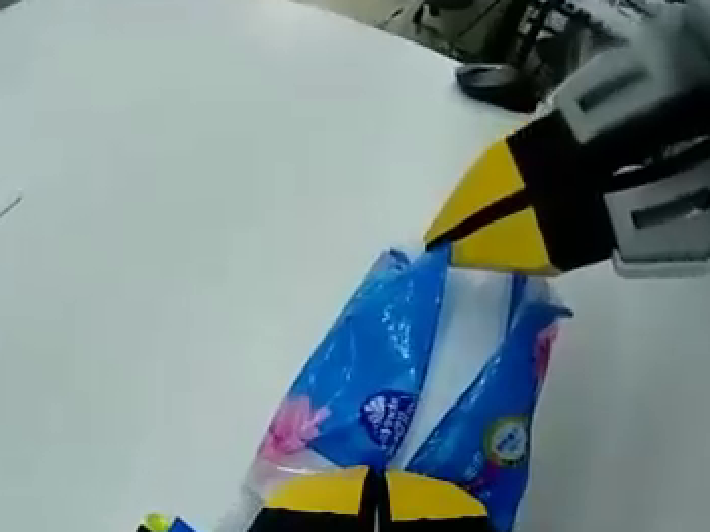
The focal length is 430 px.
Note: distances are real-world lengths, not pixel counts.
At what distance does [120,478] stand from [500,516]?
0.155 meters

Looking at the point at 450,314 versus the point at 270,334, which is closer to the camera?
the point at 450,314

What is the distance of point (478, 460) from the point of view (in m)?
0.123

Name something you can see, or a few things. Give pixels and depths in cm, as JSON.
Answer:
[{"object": "white table", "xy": [116, 213], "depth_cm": 23.8}]

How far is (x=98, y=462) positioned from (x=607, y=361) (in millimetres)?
292

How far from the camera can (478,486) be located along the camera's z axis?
0.394 feet

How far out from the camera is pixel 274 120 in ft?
1.058

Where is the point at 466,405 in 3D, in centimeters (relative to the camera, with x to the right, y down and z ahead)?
(3.6, 4.5, 12.9)

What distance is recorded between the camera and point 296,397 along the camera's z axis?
13.8 cm

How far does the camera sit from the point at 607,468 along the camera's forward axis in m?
0.189

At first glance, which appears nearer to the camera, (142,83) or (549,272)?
(549,272)

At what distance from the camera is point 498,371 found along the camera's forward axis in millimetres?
136

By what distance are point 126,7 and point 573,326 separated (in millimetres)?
659

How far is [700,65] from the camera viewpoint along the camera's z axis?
0.280 ft

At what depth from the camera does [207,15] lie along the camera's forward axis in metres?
0.456

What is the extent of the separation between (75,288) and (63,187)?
92 mm

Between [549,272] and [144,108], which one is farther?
[144,108]

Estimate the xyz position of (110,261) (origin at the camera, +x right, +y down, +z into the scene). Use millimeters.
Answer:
(-141, -3, 216)
